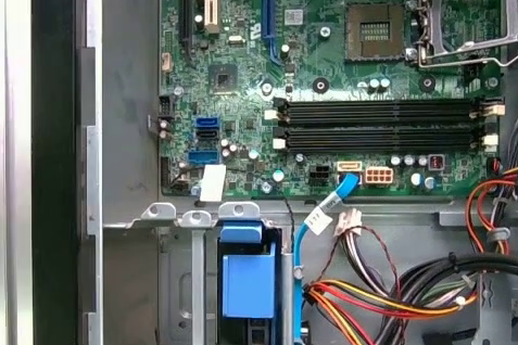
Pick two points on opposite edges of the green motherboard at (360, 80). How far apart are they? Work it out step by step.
Real size ≈ 24.3 cm
Edges: (160, 80), (500, 80)
Size in the image = 500 - 160 = 340 px
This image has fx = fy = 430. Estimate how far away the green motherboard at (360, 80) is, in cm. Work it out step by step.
Depth = focal length · real size / size in the image = 430 · 24.3 / 340 = 30.7 cm
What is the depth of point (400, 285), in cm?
27.9
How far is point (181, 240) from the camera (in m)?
0.338
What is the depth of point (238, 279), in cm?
17.8
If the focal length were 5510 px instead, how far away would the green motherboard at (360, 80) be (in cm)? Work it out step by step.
Depth = focal length · real size / size in the image = 5510 · 24.3 / 340 = 393.8 cm
